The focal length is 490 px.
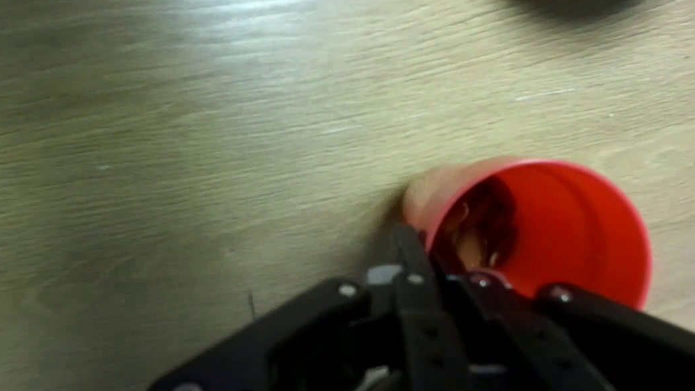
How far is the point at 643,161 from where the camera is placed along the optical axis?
13.41 inches

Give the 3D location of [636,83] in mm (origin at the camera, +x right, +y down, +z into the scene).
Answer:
(184, -71, 327)

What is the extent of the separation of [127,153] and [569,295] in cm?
20.1

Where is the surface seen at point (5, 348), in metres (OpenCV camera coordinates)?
(-0.168, 0.075, 0.230)

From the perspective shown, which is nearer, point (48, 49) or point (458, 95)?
point (48, 49)

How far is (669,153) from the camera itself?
34.7 centimetres

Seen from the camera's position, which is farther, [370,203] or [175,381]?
[370,203]

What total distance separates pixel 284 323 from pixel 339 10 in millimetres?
195

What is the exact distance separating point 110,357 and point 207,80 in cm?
15.2

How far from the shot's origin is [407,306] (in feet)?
0.375

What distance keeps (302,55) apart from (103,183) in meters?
0.118

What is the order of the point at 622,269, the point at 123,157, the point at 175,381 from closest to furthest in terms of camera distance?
the point at 175,381 → the point at 622,269 → the point at 123,157

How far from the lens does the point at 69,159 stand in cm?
22.6

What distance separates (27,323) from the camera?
9.10 inches

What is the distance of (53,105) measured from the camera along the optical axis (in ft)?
0.722

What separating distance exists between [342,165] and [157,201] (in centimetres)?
9.9

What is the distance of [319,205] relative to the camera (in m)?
0.271

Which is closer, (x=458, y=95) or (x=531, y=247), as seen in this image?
(x=531, y=247)

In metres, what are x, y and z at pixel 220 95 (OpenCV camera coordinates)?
(-0.064, -0.050, 0.244)

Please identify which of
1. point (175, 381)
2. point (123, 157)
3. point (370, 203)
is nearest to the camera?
point (175, 381)

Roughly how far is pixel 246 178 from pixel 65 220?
8.9 centimetres

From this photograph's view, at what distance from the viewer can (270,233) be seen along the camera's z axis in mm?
264

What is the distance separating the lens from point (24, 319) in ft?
0.756
